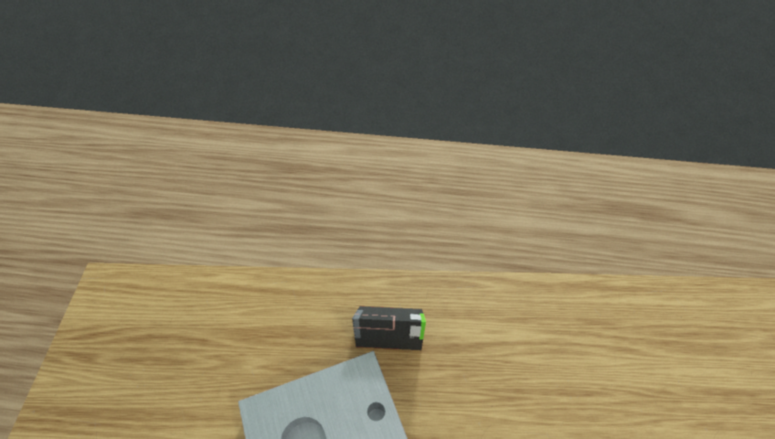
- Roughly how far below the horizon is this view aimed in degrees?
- approx. 54°
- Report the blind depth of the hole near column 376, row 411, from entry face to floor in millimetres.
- approx. 16 mm
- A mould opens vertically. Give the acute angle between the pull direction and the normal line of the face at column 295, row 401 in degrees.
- approx. 0°
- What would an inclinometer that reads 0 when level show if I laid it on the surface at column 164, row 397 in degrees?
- approx. 0°
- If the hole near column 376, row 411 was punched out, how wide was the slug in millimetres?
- approx. 12 mm
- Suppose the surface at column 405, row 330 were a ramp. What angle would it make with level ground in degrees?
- approx. 90°
